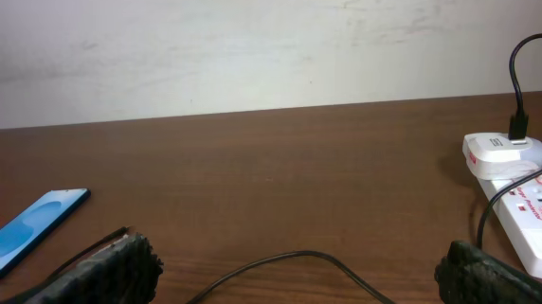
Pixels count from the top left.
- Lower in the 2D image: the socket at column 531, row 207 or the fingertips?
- In the 2D image, the fingertips appear lower than the socket at column 531, row 207.
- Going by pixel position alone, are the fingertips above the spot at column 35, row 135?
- No.
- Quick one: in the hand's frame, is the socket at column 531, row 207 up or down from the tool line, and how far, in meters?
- The TCP, moving up or down in the gripper frame to center on the socket at column 531, row 207, needs to go 0.106 meters down.
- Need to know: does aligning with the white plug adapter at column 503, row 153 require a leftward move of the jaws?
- no
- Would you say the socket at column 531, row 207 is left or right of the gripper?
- Right for the socket at column 531, row 207.
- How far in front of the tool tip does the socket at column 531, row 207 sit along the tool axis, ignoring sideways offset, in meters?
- Looks like 0.164 meters.
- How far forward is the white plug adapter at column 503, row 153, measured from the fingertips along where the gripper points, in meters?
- Estimated 0.214 meters.
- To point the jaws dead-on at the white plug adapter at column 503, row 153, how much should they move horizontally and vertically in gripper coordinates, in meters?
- Go 0.211 meters to the right and 0.075 meters down.
